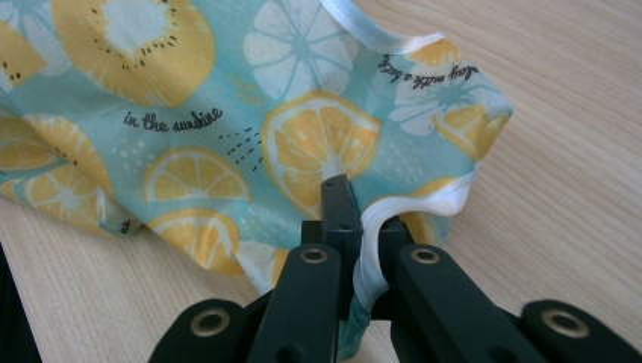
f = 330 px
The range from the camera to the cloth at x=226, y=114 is 5.5 inches.
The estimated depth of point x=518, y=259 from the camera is 5.0 inches.
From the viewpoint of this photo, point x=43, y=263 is 5.6 inches away.
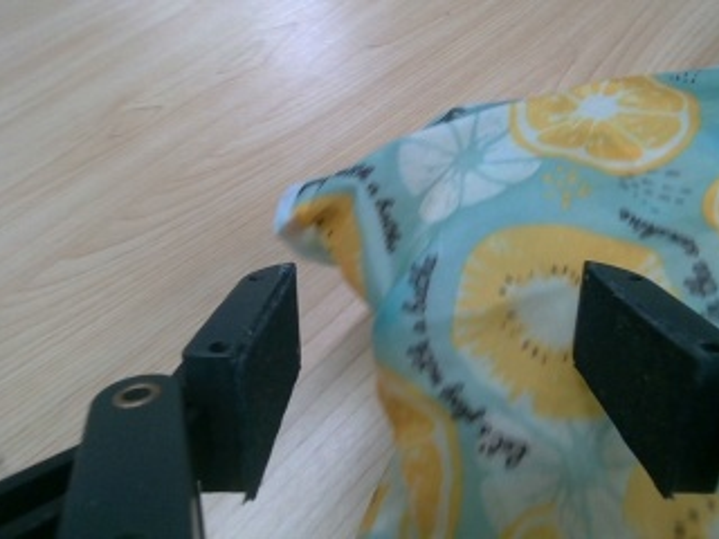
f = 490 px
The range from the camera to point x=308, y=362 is 8.0 inches.
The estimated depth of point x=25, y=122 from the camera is 10.9 inches.
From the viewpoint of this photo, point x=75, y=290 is 8.9 inches away.
